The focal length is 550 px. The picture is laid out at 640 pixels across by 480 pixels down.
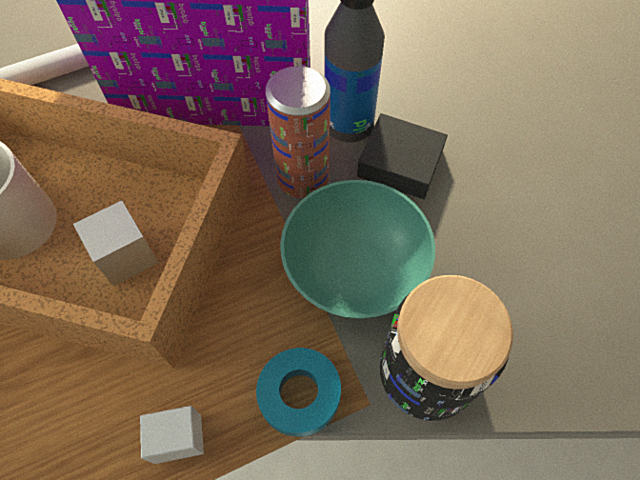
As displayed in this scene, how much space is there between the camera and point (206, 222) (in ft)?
1.547

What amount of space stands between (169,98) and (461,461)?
0.899 metres

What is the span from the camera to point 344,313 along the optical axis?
457 millimetres

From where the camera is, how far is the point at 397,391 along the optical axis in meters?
0.428

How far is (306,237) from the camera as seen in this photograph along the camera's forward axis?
1.708 feet

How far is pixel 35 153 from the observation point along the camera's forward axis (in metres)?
0.584

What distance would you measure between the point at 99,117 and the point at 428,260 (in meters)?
0.327

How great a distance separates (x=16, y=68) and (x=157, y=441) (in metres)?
0.432

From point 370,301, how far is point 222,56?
26.3 centimetres

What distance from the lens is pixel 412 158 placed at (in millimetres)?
550

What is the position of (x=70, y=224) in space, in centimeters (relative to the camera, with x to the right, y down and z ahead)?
(-23.6, -1.5, 54.5)

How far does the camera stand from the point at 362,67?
1.637 feet

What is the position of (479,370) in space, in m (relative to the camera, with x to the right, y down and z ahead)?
(0.106, 0.087, 0.359)

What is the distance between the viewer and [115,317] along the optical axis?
42.5 cm

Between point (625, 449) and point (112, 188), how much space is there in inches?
43.34

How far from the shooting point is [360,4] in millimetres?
453

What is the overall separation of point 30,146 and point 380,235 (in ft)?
1.216

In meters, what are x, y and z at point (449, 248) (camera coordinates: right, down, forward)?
(0.127, 0.008, 0.534)
